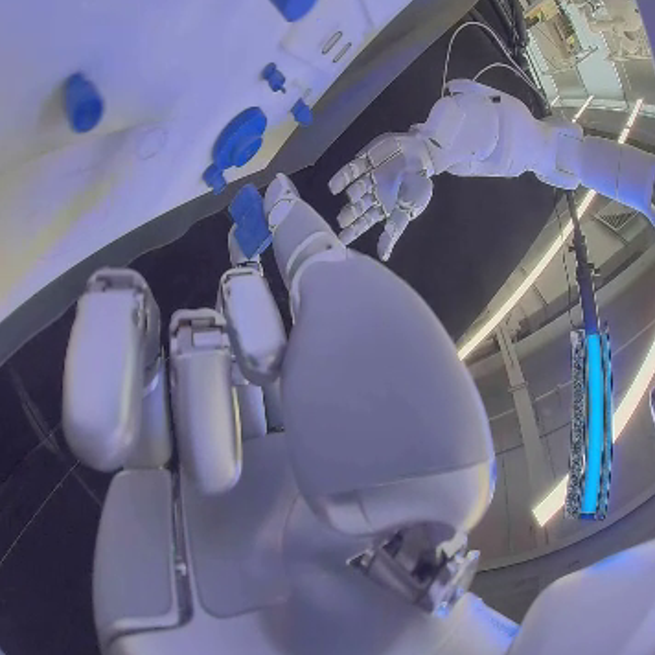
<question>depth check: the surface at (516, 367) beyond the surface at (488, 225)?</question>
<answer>yep</answer>
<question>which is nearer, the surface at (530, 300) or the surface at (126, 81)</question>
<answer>surface at (126, 81)</answer>
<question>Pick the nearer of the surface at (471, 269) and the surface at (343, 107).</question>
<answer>surface at (343, 107)</answer>
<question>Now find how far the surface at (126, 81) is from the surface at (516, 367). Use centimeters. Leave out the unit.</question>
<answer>301.0</answer>
